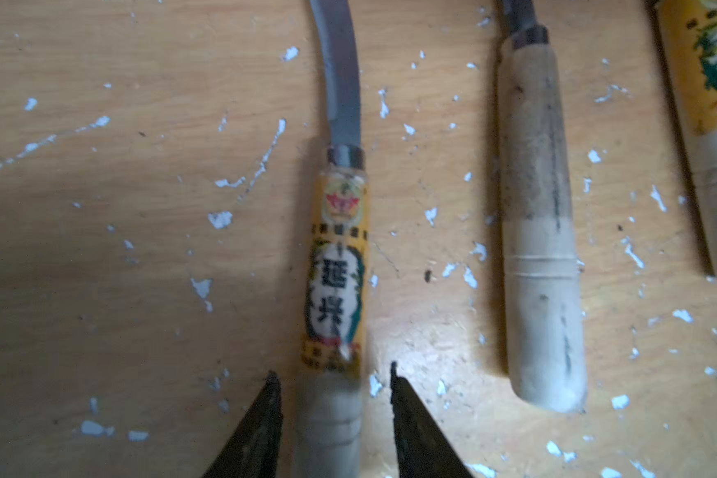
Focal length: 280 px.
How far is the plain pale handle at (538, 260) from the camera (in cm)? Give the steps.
Real size ≈ 12.7 cm
Edge pixels: (521, 47), (550, 409)
Apparent size = √((550 - 521)² + (409 - 47)²) = 363 px
Distance from the camera = focal length · real size / apparent size = 280 · 12.7 / 363 = 9.8 cm
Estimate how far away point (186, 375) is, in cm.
10.4
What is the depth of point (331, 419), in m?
0.090
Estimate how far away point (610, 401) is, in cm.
12.3
